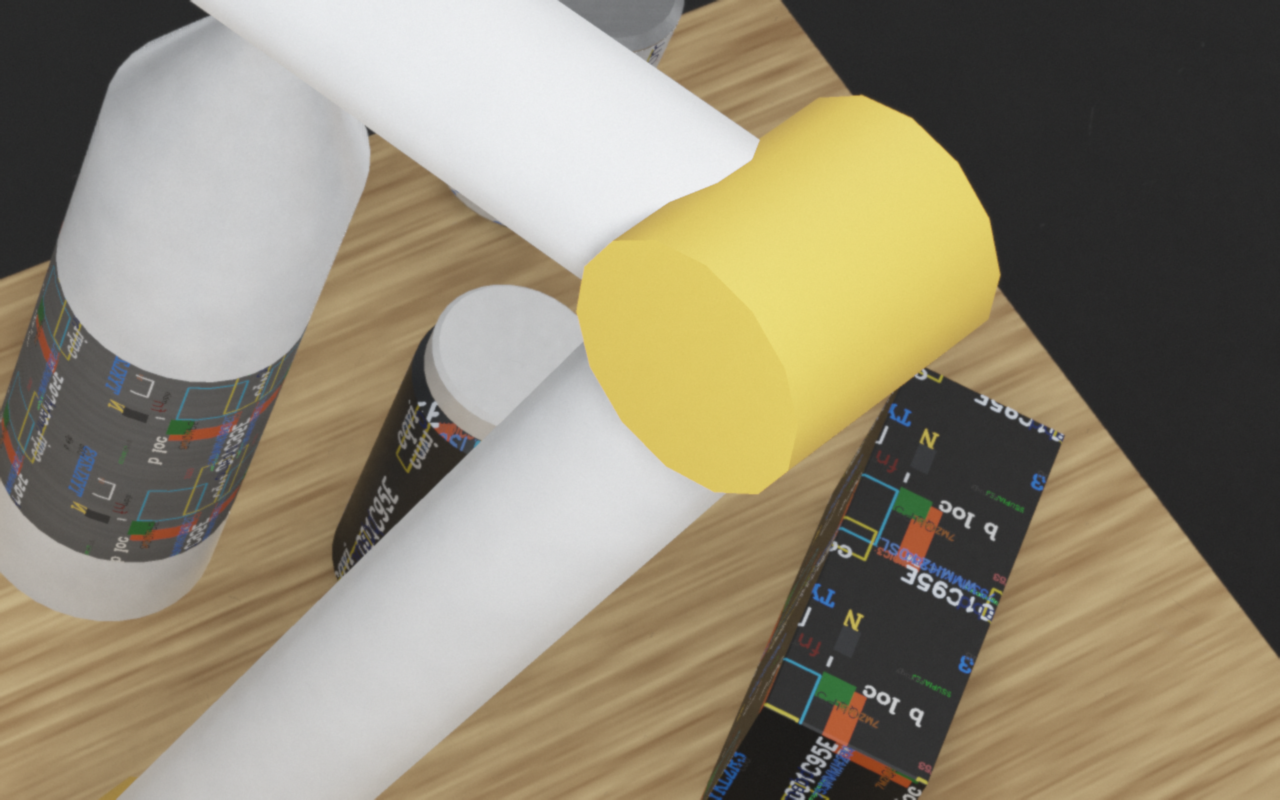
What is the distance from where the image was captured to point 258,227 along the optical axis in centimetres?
158.5

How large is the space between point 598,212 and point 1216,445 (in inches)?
81.64

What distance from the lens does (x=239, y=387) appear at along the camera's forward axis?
1661 mm

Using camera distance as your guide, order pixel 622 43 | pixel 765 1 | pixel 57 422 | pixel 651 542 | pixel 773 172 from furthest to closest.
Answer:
pixel 765 1 > pixel 622 43 > pixel 57 422 > pixel 651 542 > pixel 773 172

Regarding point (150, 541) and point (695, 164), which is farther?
point (150, 541)

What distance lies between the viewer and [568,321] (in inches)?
67.78

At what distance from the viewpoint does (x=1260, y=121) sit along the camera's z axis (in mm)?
3327

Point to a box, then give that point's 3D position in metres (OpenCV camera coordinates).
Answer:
[890,602], at (0.088, 0.071, 1.756)

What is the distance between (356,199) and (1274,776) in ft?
1.55

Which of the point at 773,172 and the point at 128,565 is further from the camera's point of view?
the point at 128,565

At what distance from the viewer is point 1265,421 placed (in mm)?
3185

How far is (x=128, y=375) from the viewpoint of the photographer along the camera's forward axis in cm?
165.1

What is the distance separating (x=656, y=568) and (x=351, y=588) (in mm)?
566

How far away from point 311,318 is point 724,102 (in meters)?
0.21

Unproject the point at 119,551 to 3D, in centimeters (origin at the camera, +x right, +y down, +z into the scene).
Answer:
(-18.0, 5.2, 173.4)

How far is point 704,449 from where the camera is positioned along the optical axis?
112.2 centimetres

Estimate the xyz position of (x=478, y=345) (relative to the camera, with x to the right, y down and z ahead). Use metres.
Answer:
(-0.055, -0.019, 1.705)

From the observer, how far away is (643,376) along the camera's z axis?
1.12 metres
